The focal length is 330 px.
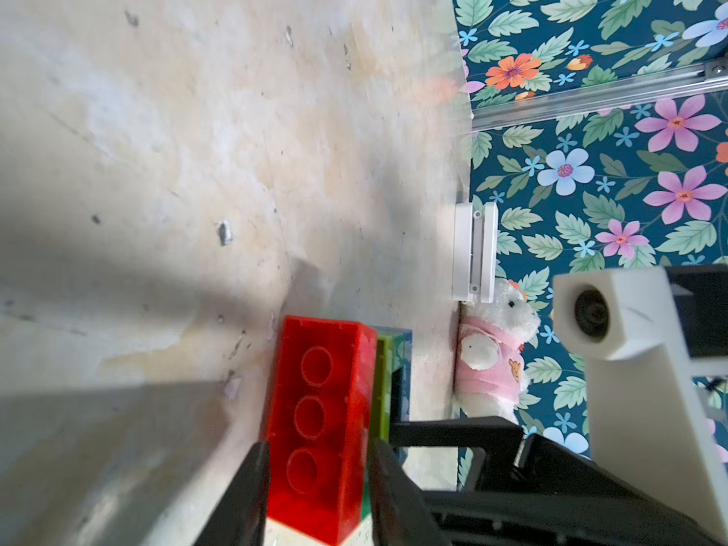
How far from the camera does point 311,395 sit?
10.9 cm

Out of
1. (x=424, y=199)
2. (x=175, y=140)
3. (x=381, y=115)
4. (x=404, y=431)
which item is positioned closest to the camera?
(x=175, y=140)

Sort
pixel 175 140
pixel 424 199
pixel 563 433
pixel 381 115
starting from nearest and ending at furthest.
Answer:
pixel 175 140 < pixel 381 115 < pixel 424 199 < pixel 563 433

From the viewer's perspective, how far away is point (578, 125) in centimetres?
71.3

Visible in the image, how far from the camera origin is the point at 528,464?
6.33 inches

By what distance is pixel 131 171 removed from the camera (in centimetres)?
6.9

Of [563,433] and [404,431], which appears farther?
[563,433]

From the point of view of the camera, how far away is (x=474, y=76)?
0.646 m

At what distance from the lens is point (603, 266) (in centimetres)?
67.8

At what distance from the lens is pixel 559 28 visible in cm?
55.0

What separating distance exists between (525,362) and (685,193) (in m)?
0.386

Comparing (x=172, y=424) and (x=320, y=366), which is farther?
(x=320, y=366)

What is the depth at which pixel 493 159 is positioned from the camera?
0.770m

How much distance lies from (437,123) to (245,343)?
35.9 cm

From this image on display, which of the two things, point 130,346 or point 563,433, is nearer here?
point 130,346

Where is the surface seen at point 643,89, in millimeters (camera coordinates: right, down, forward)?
(501, -312, 659)

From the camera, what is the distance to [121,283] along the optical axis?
6.8 centimetres

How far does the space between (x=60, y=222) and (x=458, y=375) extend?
0.571m

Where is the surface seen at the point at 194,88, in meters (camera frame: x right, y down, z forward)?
(-0.047, -0.047, 0.084)

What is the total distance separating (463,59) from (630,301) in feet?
1.979

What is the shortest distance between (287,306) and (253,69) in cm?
7.9

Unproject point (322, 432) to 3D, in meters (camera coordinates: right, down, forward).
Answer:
(-0.014, 0.048, 0.104)

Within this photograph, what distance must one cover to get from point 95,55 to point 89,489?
87 mm
